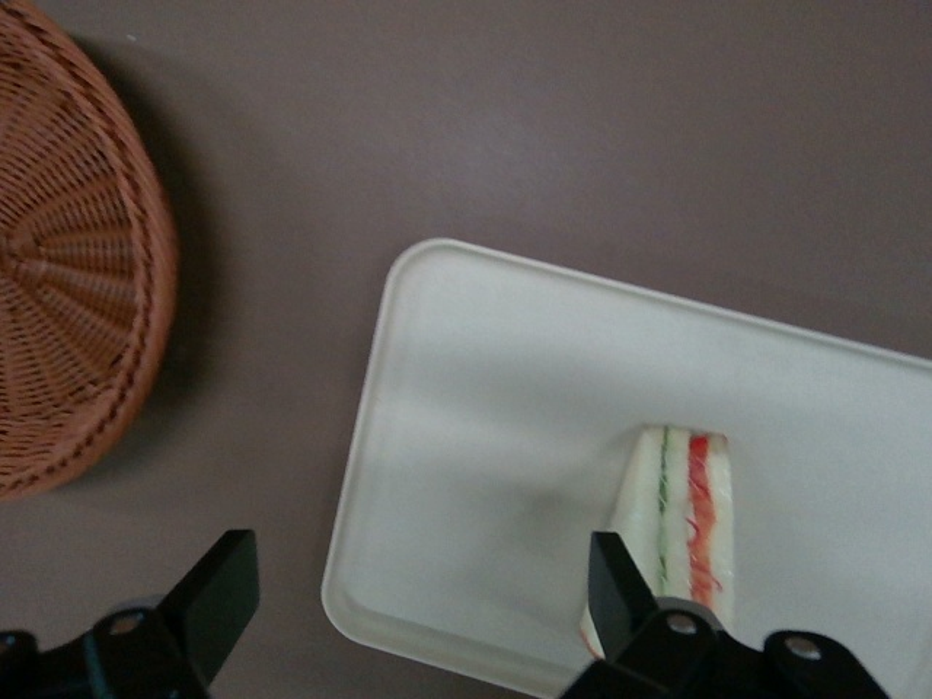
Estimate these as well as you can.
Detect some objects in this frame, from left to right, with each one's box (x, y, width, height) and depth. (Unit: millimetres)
- brown wicker basket: [0, 0, 176, 499]; 336 mm
- white tray: [323, 240, 609, 459]; 336 mm

